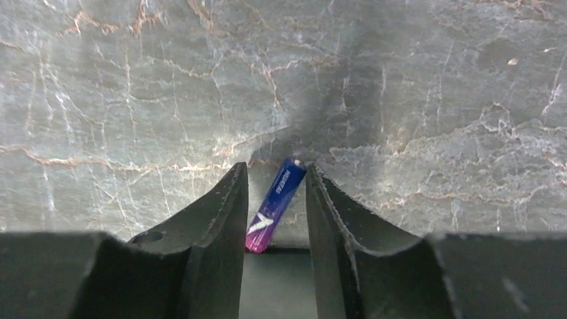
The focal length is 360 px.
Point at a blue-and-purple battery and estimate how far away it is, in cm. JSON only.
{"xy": [293, 169], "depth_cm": 15.1}
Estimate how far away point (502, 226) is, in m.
0.143
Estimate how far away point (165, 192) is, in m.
0.167
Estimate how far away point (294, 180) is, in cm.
15.1
